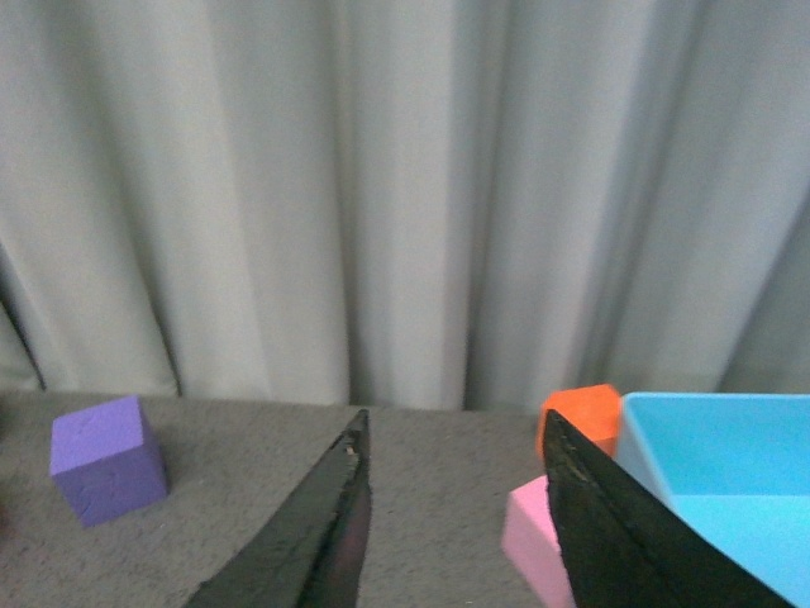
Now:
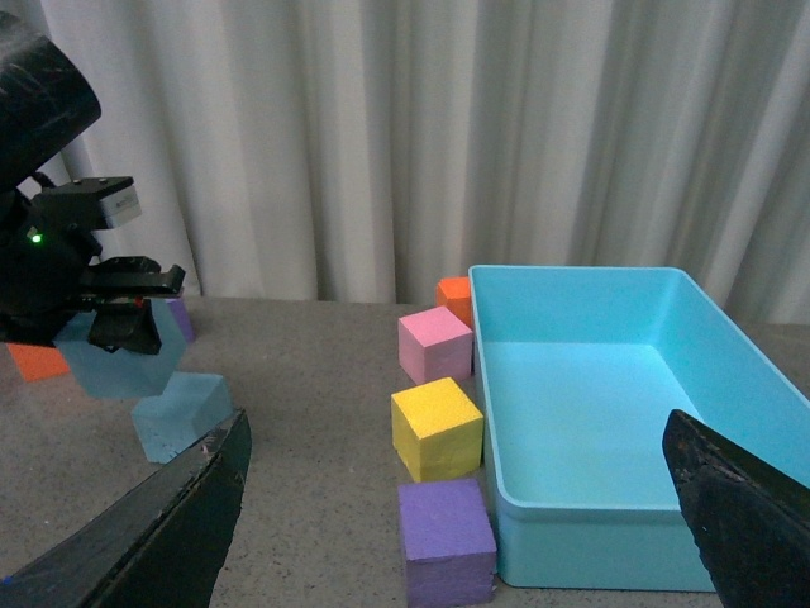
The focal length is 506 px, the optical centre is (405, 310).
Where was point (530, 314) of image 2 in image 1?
[702, 459]
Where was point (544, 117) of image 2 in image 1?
[719, 143]
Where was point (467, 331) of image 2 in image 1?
hidden
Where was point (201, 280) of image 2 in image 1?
[178, 373]
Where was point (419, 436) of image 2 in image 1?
out of view
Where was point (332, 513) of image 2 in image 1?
out of view
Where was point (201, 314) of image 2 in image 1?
[179, 436]
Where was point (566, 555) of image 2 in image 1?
out of view
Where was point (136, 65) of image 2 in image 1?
[55, 55]
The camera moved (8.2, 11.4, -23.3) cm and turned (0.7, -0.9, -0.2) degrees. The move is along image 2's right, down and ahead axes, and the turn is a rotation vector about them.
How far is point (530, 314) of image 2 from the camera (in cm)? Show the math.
Match in image 1: (702, 459)
Lens distortion: small
Without the rotation = (702, 459) rotated by (-0.7, 0.9, 0.2) degrees = (713, 468)
Parallax in x = 713 - 530 = 183 px
Pixels from centre = 713 - 405 = 308 px
Depth = (focal length * move right - pixels from centre * move ahead) / parallax = (506 * 8.2 - 308 * (-23.3)) / 183 = (4149.2 - (-7176.4)) / 183 = 11325.6 / 183 = 61.9 cm
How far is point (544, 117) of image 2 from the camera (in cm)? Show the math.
Match in image 1: (719, 143)
Lens distortion: small
Without the rotation = (719, 143) rotated by (-0.7, 0.9, 0.2) degrees = (729, 149)
Parallax in x = 729 - 544 = 185 px
Pixels from centre = 729 - 405 = 324 px
Depth = (focal length * move right - pixels from centre * move ahead) / parallax = (506 * 8.2 - 324 * (-23.3)) / 185 = (4149.2 - (-7549.2)) / 185 = 11698.4 / 185 = 63.2 cm
